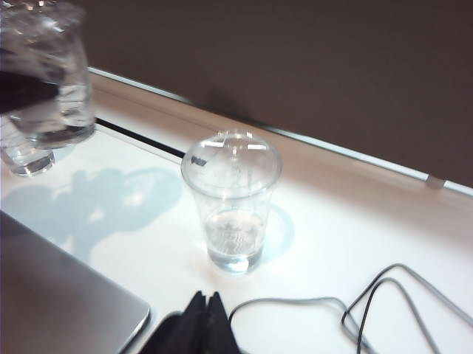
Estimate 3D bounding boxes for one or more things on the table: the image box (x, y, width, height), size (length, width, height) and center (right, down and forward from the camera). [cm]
clear plastic cup: [181, 131, 101, 143], [8.7, 7.7, 15.2], [-0.3, 4.0, 36.0] cm

